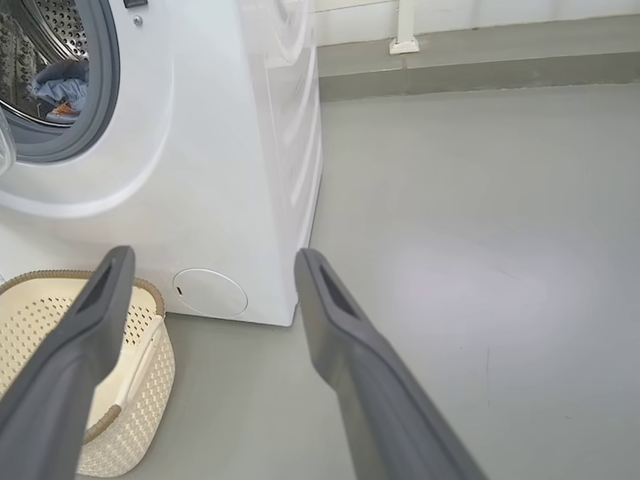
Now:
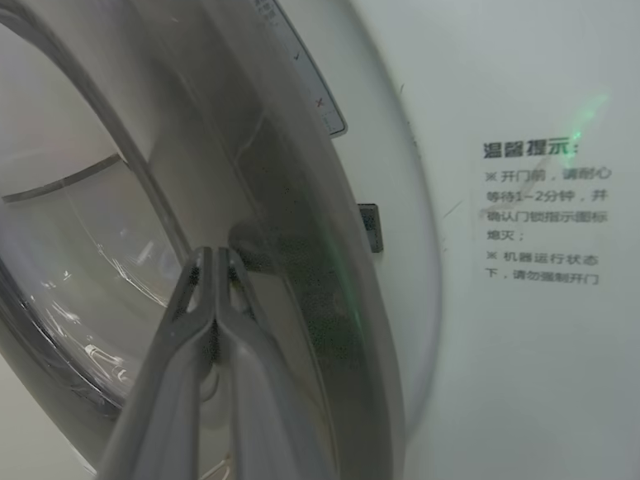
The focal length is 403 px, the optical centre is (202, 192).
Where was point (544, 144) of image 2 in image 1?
out of view
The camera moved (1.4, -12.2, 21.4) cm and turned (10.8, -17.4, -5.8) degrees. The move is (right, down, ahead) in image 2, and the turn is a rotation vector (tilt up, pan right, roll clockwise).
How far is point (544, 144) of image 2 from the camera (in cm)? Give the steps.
Match in image 1: out of view, so can't triangulate
Estimated depth: about 8.9 cm
